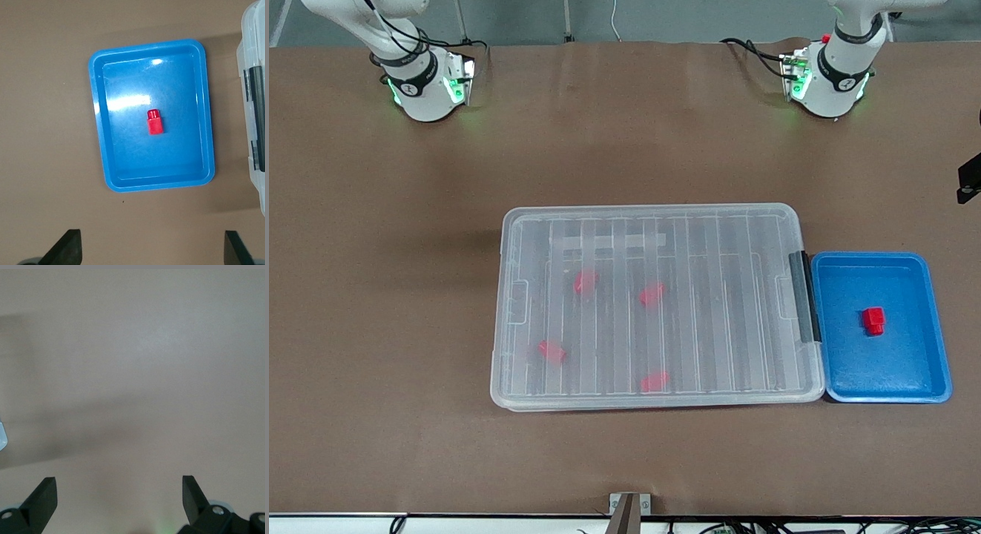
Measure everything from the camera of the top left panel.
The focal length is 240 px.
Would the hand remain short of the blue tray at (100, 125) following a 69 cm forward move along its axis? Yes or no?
No
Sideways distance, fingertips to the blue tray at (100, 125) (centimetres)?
14.9 cm left
